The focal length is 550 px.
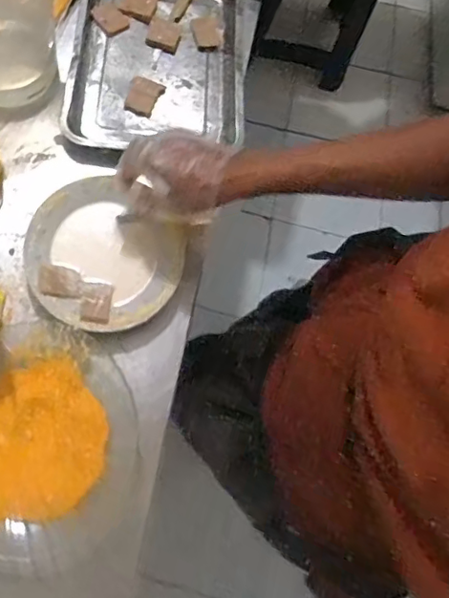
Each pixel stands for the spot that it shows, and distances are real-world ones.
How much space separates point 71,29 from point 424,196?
556mm

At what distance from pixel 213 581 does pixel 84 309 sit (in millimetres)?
1004

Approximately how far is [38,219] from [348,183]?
14.61 inches

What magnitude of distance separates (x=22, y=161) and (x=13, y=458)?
1.203 feet

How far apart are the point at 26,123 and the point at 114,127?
132 mm

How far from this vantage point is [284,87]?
67.94 inches

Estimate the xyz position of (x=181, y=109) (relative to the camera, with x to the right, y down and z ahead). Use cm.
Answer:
(-6.2, -28.5, 78.6)

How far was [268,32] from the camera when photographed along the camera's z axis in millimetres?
1608

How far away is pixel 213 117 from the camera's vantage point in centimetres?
79.2

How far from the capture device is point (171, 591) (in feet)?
4.725

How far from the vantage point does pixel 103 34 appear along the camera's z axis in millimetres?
770

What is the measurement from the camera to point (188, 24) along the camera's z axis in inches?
31.82

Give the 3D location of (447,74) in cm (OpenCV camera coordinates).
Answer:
(70.6, -73.7, 181.2)

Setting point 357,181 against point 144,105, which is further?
point 144,105

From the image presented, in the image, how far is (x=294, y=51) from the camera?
1.697 m

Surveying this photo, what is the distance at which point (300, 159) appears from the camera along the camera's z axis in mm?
553

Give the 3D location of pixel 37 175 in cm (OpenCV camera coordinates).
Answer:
(-25.7, -16.9, 71.2)

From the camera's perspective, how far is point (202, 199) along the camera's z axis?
0.587m

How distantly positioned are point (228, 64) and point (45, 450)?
57.8cm
